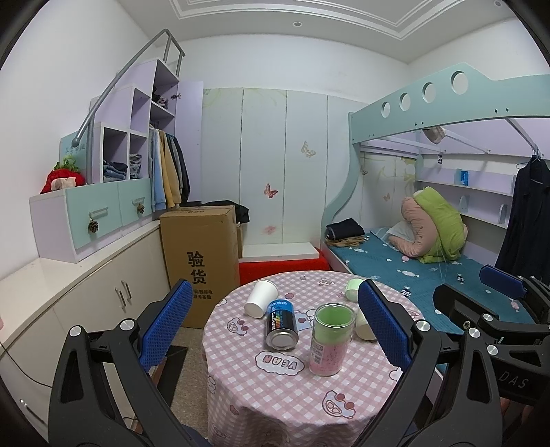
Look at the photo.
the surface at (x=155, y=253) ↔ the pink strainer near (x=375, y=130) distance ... no pink strainer visible
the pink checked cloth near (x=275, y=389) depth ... 282 millimeters
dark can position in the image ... (x=281, y=325)
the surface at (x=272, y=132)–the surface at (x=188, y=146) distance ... 757 millimeters
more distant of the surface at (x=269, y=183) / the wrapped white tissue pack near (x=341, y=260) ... not in the image
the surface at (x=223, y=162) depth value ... 1795 millimeters
